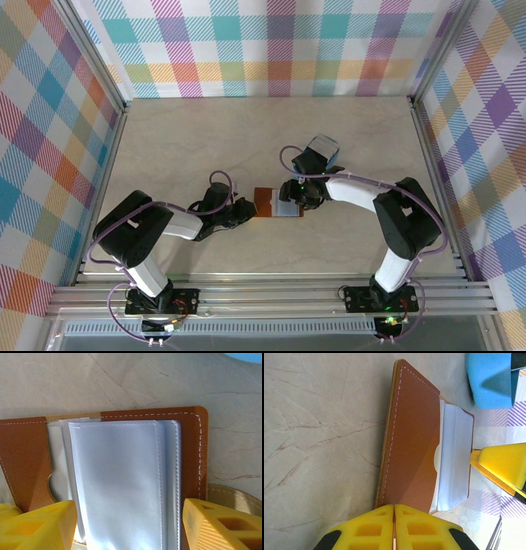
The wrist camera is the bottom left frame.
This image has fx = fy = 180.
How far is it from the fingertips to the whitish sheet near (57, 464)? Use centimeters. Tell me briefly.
6.2 centimeters away.

